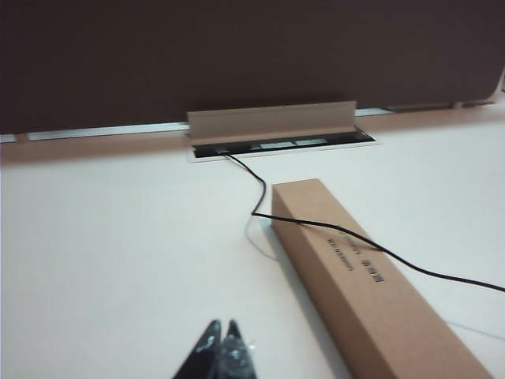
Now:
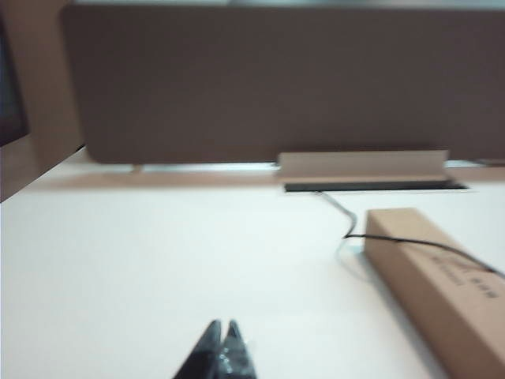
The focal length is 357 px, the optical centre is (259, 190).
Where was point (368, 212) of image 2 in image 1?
[273, 187]
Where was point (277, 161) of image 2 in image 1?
[186, 120]
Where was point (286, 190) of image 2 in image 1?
[196, 156]
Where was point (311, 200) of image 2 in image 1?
[222, 165]
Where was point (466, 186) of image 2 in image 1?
[373, 138]
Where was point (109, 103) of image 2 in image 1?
out of view
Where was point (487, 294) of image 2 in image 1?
[374, 277]
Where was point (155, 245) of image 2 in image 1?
[44, 240]
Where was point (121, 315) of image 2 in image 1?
[4, 337]
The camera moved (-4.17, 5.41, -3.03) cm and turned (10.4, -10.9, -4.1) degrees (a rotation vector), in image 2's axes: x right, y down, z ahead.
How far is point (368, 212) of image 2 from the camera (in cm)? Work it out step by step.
Match in image 1: (273, 187)
Lens distortion: small
Corrected for the turn = (273, 187) rotated by (-10.4, 10.9, 4.1) degrees = (341, 257)
Parallax in y = 257 - 212 = 45 px
Pixels from centre = 257 - 190 = 67 px
Depth = (focal length · move down - pixels from centre · move ahead) / parallax = (357 · 5.41 - 67 · (-3.03)) / 45 = (1931.37 - (-203.01)) / 45 = 2134.38 / 45 = 47.4 cm
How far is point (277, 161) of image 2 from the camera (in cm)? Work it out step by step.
Match in image 1: (186, 120)
Lens distortion: small
Corrected for the turn = (186, 120) rotated by (-10.4, 10.9, 4.1) degrees = (258, 184)
Parallax in y = 184 - 161 = 23 px
Pixels from centre = 184 - 190 = -6 px
Depth = (focal length · move down - pixels from centre · move ahead) / parallax = (357 · 5.41 - (-6) · (-3.03)) / 23 = (1931.37 - 18.18) / 23 = 1913.19 / 23 = 83.2 cm
